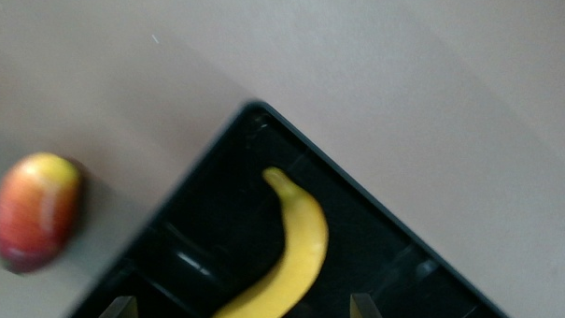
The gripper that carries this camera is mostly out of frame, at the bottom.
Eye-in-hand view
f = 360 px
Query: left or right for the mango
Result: Left
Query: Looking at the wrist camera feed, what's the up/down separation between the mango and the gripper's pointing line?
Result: 0.9 centimetres up
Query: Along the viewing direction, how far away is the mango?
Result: 31.9 centimetres
